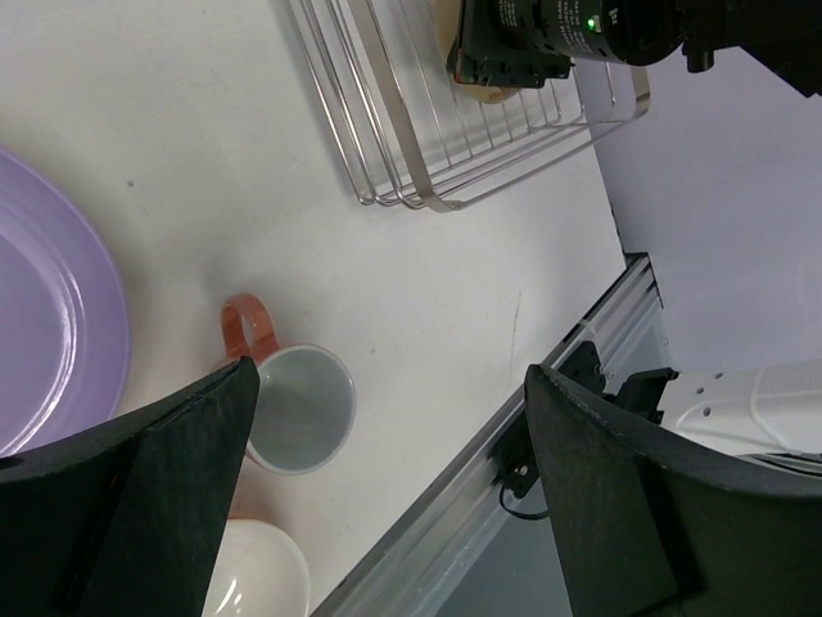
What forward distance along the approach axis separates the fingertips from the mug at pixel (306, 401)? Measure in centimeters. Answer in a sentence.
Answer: In the pointing direction, the distance still to close between the jaws and the mug at pixel (306, 401) is 7.5 cm.
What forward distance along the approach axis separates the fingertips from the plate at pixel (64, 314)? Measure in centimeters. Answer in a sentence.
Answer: In the pointing direction, the distance still to close between the jaws and the plate at pixel (64, 314) is 7.9 cm.
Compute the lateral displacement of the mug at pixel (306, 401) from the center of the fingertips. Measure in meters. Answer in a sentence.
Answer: Compared with the fingertips, the mug at pixel (306, 401) sits off to the side by 0.060 m to the left.
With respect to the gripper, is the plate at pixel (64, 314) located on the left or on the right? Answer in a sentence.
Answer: To center on the plate at pixel (64, 314), the arm must translate left.
